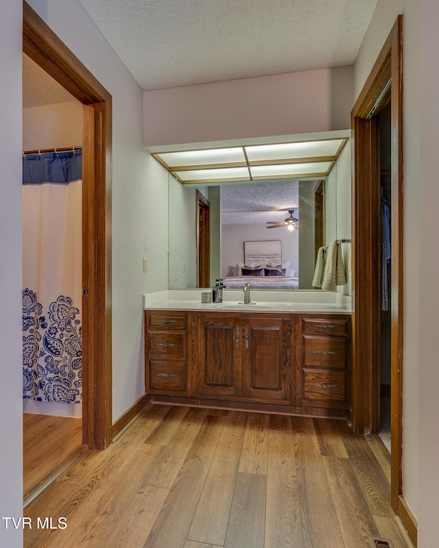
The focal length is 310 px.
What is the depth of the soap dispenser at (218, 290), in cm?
283.0
